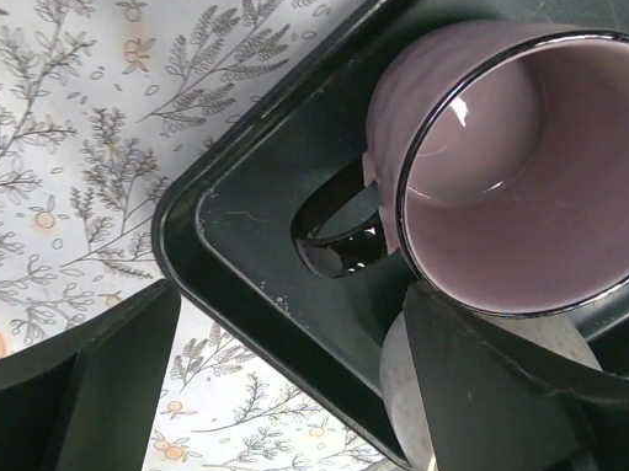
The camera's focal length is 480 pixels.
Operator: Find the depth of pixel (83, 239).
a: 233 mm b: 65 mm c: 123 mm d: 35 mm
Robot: a: 233 mm
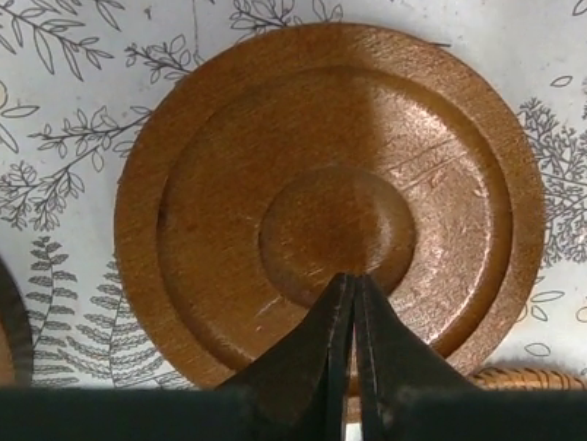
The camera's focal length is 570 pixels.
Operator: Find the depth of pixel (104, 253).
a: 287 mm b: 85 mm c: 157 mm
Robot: c: 157 mm
